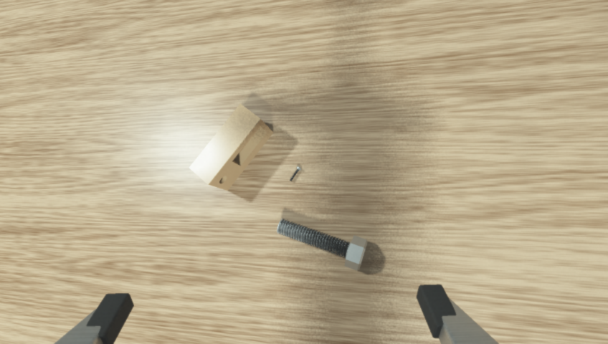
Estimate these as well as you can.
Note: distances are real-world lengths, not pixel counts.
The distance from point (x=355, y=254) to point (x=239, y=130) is 15.7 cm.
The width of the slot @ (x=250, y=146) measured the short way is 2.0 cm.
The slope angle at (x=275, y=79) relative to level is 0°.
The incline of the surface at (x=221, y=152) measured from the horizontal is 0°.
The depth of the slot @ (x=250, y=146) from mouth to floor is 1.0 cm.
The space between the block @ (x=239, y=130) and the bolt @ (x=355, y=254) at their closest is 7.0 cm.
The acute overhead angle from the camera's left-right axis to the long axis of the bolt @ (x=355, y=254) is 19°.
